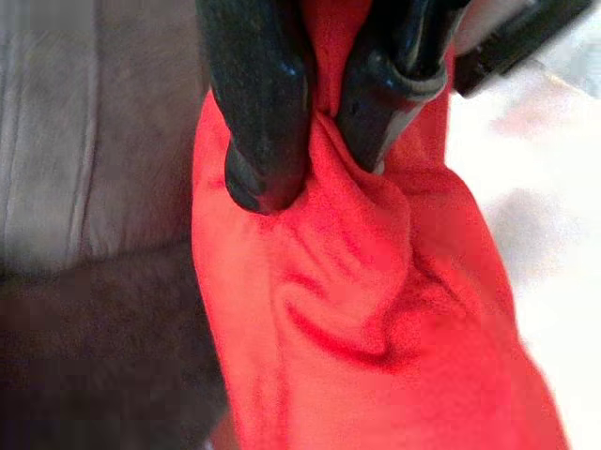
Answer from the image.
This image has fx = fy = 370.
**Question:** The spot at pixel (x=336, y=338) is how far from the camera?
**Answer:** 3.0 inches

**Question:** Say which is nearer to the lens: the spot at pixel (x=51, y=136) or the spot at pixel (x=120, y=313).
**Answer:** The spot at pixel (x=51, y=136)

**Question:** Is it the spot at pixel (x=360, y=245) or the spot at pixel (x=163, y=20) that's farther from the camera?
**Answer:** The spot at pixel (x=163, y=20)

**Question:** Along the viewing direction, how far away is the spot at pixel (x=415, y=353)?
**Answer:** 3.0 inches

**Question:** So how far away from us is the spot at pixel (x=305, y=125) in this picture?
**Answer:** 2.4 inches

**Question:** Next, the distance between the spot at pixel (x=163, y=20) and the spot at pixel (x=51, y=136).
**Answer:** 5.2 inches

